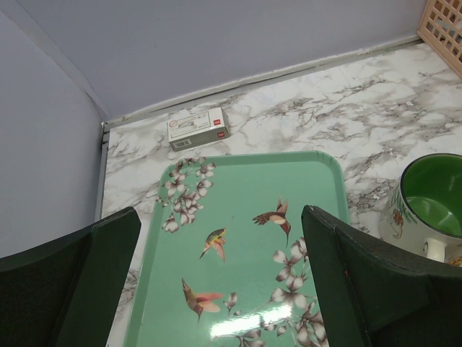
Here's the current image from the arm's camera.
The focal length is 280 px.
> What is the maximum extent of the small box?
117 mm
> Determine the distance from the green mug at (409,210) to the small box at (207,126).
351 mm
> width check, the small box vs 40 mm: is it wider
yep
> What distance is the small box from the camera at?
524 mm
